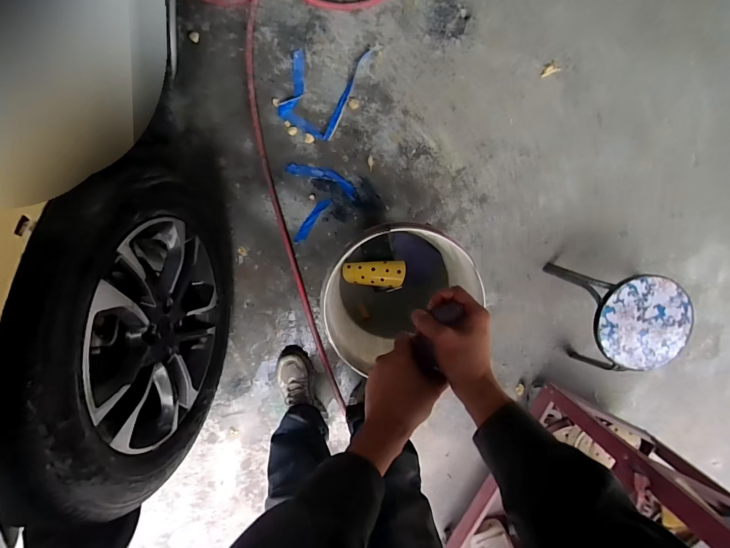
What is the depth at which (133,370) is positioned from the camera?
0.621 m

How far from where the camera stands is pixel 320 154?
0.959 meters

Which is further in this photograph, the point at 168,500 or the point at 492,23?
the point at 168,500

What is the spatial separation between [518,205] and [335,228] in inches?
19.54

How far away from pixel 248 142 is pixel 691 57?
1140 millimetres

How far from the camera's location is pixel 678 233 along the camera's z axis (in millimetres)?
974

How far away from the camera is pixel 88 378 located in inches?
20.34

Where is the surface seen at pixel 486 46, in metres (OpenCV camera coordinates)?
(0.304, -0.565, 0.903)

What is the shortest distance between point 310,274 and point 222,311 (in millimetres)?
250

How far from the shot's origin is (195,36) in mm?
911

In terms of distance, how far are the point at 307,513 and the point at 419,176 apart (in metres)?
0.839

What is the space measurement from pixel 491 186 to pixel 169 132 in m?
0.747

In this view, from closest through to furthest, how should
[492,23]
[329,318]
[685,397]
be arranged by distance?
1. [329,318]
2. [492,23]
3. [685,397]

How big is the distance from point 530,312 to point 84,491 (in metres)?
1.010

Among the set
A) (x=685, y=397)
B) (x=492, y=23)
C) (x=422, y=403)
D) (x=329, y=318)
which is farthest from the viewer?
(x=685, y=397)

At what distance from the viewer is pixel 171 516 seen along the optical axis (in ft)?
3.639

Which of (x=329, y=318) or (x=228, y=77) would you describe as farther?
(x=228, y=77)

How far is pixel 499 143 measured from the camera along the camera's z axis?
0.951 m

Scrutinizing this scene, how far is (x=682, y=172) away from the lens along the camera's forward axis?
927 millimetres

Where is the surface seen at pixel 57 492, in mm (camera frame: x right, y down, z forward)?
(-379, 269, 461)

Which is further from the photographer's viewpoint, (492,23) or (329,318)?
(492,23)

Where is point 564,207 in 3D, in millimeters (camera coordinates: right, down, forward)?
(534, -178, 965)

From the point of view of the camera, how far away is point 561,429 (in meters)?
0.938
